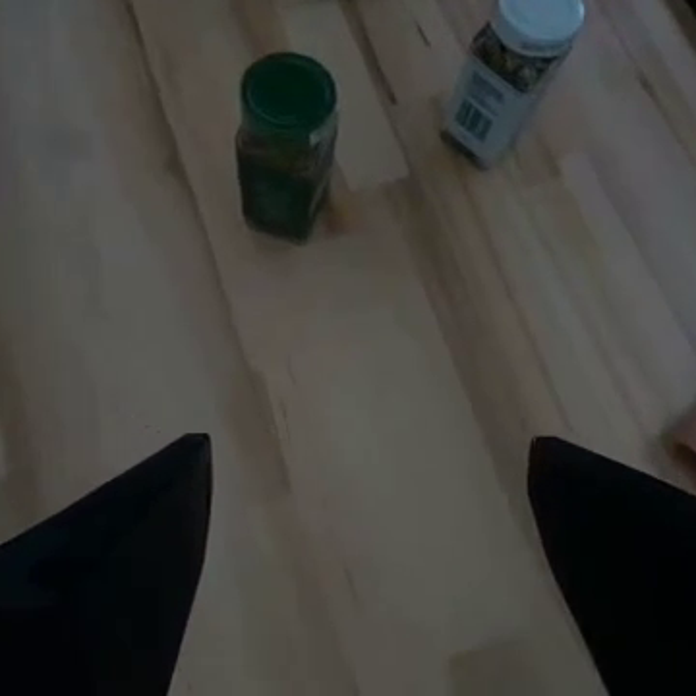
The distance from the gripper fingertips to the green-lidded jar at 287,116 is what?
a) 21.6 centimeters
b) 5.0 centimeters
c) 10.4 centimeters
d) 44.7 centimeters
a)
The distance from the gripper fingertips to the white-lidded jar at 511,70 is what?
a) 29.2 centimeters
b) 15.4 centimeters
a)
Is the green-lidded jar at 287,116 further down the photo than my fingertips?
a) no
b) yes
a)
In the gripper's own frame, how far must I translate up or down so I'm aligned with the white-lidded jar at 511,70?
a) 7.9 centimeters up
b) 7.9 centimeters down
a)
